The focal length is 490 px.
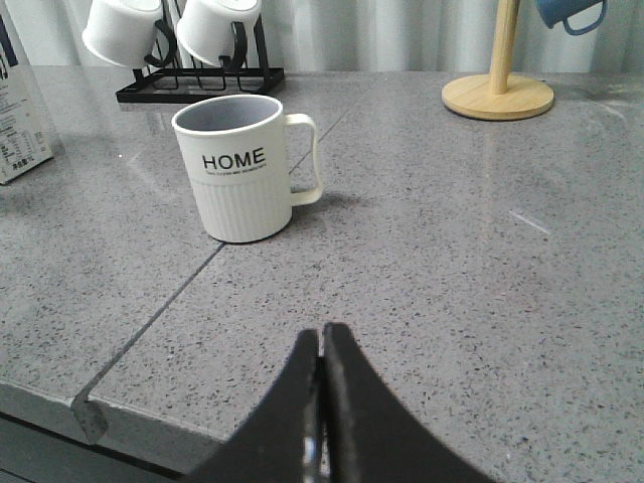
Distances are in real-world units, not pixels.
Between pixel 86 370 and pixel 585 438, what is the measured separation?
26.9 cm

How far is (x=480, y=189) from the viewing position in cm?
43.2

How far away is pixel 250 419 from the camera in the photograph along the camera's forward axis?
0.077 m

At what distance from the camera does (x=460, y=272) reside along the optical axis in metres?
0.341

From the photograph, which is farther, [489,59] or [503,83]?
[489,59]

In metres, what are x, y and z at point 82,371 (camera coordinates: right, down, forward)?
(-0.140, 0.084, 0.294)

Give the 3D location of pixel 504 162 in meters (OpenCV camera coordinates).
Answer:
(0.176, -0.064, 0.473)

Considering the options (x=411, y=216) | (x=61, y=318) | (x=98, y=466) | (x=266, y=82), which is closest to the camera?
(x=98, y=466)

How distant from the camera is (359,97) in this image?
0.668 meters

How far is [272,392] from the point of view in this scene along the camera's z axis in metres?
0.084

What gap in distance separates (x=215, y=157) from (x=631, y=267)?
0.290 m

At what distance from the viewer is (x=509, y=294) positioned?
1.046 feet

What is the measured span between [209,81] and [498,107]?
1.420ft

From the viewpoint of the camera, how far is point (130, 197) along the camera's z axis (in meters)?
0.477

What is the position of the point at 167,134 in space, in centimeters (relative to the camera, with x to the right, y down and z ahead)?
(-18.6, -11.7, 61.0)

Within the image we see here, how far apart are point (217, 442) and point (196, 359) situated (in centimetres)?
5.7

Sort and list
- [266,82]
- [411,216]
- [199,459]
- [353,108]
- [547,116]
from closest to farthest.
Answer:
[199,459], [411,216], [547,116], [353,108], [266,82]

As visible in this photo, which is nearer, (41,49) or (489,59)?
(489,59)

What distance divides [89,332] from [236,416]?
0.128 metres

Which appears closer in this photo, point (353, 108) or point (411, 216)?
point (411, 216)

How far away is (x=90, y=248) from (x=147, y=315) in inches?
4.50

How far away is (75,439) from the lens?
0.941 feet

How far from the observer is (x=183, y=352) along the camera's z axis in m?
0.300
